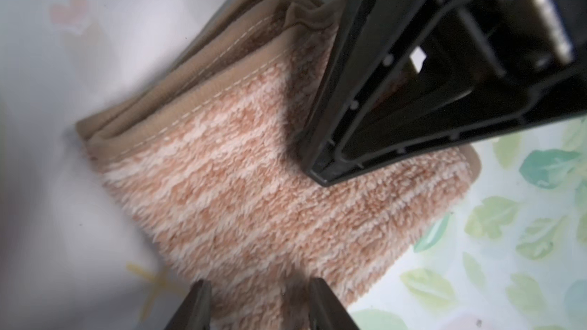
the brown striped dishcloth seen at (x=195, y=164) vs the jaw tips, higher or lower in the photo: higher
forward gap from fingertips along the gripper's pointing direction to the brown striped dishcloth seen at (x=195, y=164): 2.2 cm
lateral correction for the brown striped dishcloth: left
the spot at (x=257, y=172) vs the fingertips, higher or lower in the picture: higher
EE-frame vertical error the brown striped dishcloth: up 3.5 cm
